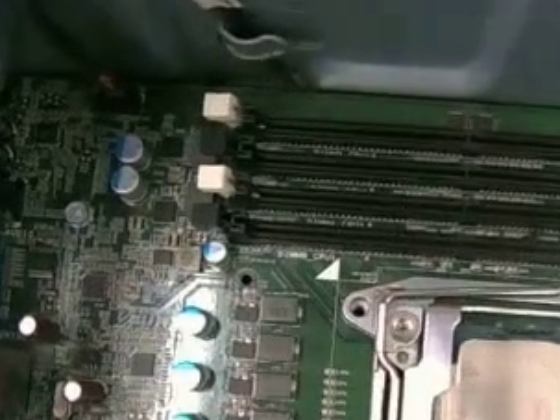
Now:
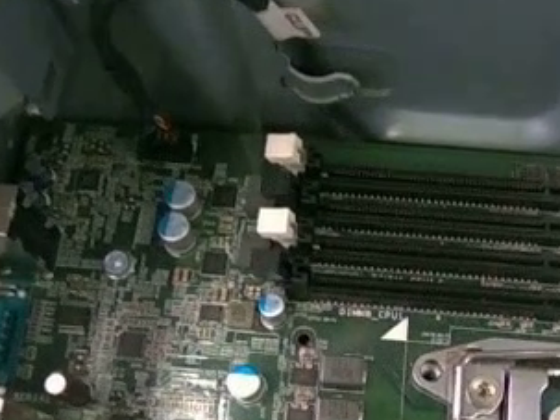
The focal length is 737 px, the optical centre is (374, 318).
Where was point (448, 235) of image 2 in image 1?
[377, 182]
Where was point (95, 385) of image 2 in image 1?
[64, 324]
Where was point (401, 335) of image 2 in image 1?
[334, 275]
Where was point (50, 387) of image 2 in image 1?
[24, 329]
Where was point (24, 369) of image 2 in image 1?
[1, 310]
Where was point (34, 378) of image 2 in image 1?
[10, 318]
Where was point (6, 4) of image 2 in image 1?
out of view
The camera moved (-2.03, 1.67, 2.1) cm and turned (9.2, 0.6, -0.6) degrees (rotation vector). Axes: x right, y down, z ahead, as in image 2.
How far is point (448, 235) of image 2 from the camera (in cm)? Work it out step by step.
Same point in image 1: (377, 182)
Lens distortion: small
Corrected for the turn = (377, 182) rotated by (-9.2, -0.6, 0.6) degrees = (370, 302)
Shift in x = 370 - 448 = -78 px
Pixels from centre = 370 - 374 = -4 px
Depth = (focal length * move right - pixels from centre * move ahead) / shift = (737 * (-2.03) - (-4) * 2.1) / (-78) = (-1496.11 - (-8.4)) / (-78) = -1487.71 / (-78) = 19.1 cm
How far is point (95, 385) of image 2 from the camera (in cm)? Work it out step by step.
Same point in image 1: (64, 324)
Lens distortion: small
Corrected for the turn = (64, 324) rotated by (-9.2, -0.6, 0.6) degrees = (50, 440)
Shift in y = 440 - 385 = 55 px
Pixels from centre = 440 - 318 = 122 px
Depth = (focal length * move down - pixels from centre * move ahead) / shift = (737 * 1.67 - 122 * 2.1) / 55 = (1230.79 - 256.2) / 55 = 974.59 / 55 = 17.7 cm
